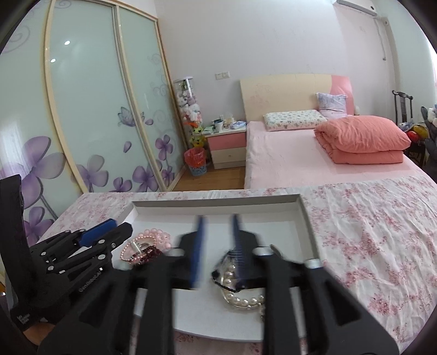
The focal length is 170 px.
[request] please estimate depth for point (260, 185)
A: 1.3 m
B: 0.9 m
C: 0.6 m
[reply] B
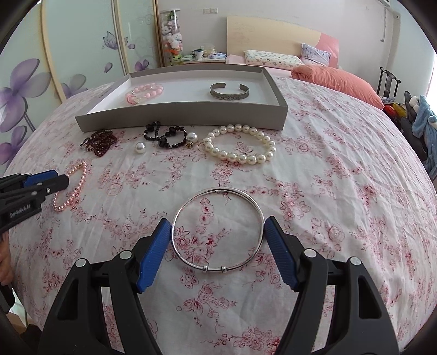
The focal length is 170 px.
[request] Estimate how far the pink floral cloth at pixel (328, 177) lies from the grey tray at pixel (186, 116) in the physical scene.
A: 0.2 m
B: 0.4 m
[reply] A
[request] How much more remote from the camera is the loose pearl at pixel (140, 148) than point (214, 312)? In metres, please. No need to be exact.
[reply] 0.1 m
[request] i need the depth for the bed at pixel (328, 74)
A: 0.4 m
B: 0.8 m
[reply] B
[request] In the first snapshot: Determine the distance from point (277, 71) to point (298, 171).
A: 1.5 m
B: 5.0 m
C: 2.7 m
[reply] A
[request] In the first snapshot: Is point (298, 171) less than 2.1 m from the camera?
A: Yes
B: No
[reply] A
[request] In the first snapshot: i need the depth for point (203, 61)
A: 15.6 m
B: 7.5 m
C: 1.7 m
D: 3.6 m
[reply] C
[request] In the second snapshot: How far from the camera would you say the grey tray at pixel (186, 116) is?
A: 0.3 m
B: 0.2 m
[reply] B
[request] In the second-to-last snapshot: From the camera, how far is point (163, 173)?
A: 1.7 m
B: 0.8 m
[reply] A
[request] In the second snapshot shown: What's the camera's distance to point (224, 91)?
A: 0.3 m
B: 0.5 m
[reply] A
